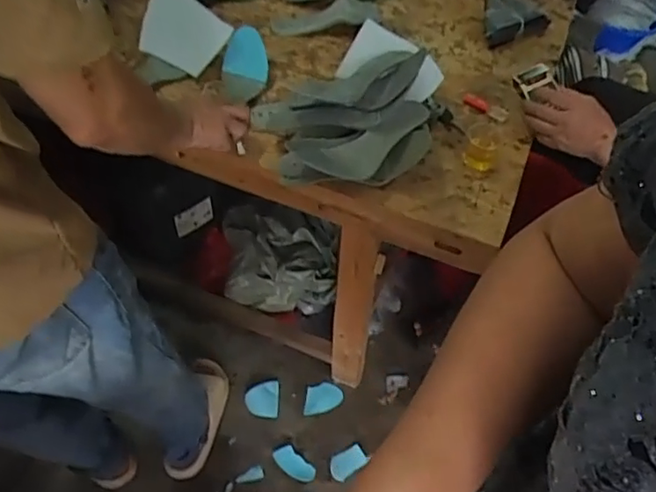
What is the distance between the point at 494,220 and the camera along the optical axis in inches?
33.77

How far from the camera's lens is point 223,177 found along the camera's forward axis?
3.224 ft

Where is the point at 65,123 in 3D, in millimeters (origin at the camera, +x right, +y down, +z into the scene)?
(-258, -120, 567)

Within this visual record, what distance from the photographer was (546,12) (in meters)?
1.192

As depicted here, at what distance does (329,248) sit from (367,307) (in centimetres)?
31.6

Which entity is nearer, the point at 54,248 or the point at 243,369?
the point at 54,248

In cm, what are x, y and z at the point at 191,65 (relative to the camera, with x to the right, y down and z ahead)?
(-27.6, -36.5, 116.7)

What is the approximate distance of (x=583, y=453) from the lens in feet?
0.632

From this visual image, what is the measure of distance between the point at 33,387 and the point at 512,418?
0.707m

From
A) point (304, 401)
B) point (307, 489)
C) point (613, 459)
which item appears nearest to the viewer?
point (613, 459)

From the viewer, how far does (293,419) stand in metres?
1.380

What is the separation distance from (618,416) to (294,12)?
109.2cm

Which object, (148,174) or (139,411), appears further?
(148,174)

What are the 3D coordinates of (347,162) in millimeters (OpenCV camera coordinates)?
(30, -127, 876)

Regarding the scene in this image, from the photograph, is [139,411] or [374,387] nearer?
[139,411]

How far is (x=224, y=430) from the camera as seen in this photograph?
4.400 feet

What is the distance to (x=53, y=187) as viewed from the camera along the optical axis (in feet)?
2.208

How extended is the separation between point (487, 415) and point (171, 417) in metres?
0.930

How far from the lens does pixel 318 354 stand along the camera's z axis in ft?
4.638

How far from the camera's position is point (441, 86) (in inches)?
39.94

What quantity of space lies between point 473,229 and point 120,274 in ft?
1.671

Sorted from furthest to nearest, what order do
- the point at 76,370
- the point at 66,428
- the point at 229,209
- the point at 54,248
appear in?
the point at 229,209
the point at 66,428
the point at 76,370
the point at 54,248

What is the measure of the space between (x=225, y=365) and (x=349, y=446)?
1.163ft
